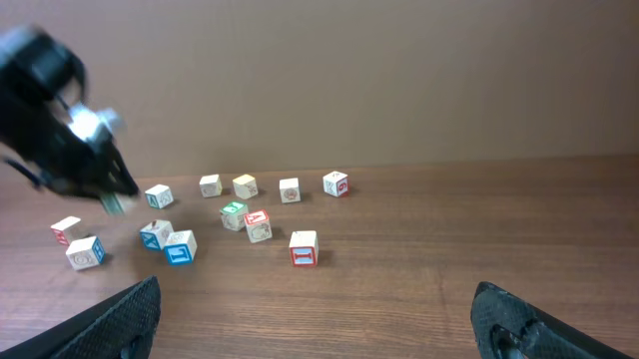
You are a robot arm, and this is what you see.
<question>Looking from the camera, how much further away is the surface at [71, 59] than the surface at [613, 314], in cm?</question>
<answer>about 10.2 cm</answer>
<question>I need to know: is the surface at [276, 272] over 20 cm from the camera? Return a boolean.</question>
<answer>true</answer>
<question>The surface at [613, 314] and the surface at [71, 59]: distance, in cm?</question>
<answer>about 62.4 cm</answer>
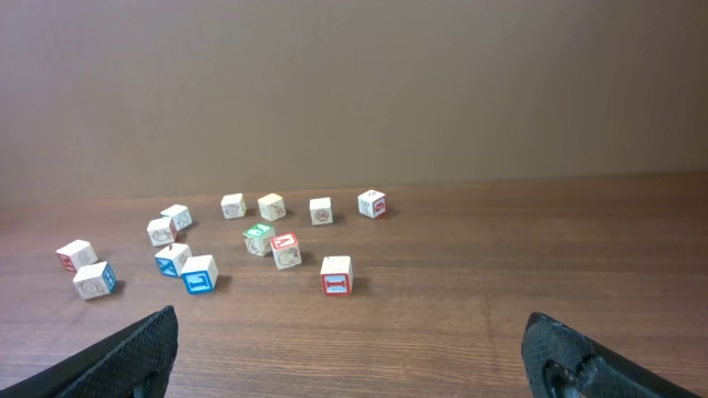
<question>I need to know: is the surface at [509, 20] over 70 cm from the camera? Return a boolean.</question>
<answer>false</answer>
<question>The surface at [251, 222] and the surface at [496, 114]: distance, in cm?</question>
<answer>about 41.6 cm</answer>
